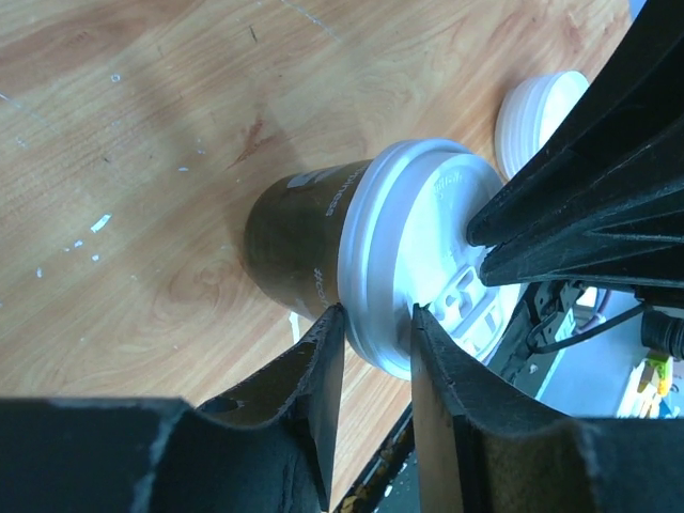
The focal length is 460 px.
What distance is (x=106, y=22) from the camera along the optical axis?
175mm

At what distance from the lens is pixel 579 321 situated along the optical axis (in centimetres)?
49.3

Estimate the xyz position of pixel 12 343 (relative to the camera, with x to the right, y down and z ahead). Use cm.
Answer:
(-11.3, 3.0, 16.8)

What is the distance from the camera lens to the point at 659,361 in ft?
2.21

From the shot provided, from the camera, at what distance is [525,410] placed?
0.07 metres

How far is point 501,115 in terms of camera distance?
0.34 meters

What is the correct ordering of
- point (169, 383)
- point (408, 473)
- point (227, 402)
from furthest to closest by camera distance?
1. point (408, 473)
2. point (169, 383)
3. point (227, 402)

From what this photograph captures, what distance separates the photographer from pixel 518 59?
1.179 ft

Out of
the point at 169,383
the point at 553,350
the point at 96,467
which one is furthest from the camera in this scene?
the point at 553,350

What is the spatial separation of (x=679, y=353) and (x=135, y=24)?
0.76 m

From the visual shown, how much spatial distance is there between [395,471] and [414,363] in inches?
8.81

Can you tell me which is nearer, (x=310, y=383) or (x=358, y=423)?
(x=310, y=383)

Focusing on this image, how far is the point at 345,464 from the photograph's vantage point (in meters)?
0.28

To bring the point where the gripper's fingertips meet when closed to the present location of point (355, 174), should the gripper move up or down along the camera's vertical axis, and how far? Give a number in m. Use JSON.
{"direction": "up", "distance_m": 0.049}

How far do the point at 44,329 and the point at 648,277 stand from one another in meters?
0.21

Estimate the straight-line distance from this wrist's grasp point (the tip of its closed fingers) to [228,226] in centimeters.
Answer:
9.7

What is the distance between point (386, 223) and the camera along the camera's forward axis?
140 millimetres

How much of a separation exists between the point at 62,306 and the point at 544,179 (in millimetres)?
176

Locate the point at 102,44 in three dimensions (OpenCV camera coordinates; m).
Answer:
(-0.087, -0.077, 0.175)

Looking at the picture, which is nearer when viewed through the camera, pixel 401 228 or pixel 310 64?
pixel 401 228

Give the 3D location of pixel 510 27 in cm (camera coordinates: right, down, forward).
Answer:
(13.0, -17.7, 34.6)

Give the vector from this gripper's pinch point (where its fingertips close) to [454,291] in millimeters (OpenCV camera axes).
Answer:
(28, -7, 12)

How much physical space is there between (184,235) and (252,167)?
4.5 cm

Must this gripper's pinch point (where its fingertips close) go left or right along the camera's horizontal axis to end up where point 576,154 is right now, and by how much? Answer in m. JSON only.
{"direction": "right", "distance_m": 0.062}

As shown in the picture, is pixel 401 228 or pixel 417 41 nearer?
pixel 401 228

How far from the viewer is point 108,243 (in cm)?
18.4

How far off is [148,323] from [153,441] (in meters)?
0.18
